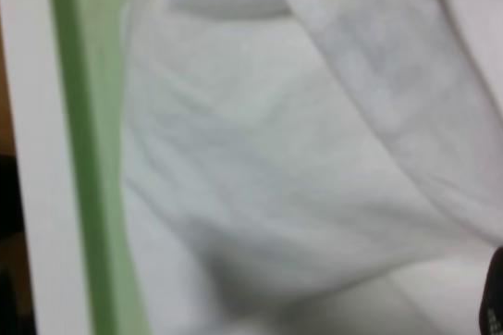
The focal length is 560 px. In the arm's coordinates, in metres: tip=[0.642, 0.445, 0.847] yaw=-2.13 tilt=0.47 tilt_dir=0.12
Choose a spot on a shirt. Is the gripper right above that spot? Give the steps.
Shirt: pixel (278, 177)
Where the gripper would land: (315, 226)
Gap right in the picture ≈ -0.016 m
Gap up in the picture ≈ 0.020 m
Picture right, in the arm's axes = (cos(yaw), sin(yaw)) = (cos(-2.13), sin(-2.13)) = (-0.531, -0.848)
Picture up, in the arm's axes = (-sin(yaw), cos(yaw)) = (0.848, -0.531)
Move = gap right × picture right + gap up × picture up = -0.016 × (-0.531, -0.848) + 0.020 × (0.848, -0.531) = (0.025, 0.003) m
New position = tip + move = (0.642, 0.445) + (0.025, 0.003) = (0.667, 0.448) m
Distance to move = √(0.025² + 0.003²) = 0.025 m
Lined up (within 0.02 m)? 0.025 ≥ 0.02, so no
